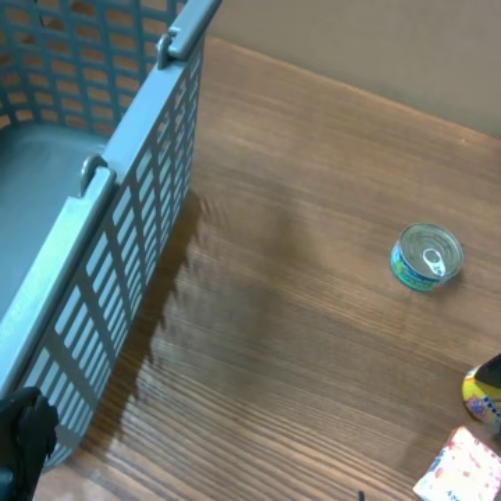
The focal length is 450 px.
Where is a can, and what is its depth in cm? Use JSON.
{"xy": [426, 252], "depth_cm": 50.9}
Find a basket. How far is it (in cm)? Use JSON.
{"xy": [9, 183], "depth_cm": 49.0}
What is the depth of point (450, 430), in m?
0.439
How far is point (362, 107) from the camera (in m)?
0.673
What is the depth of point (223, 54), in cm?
70.0
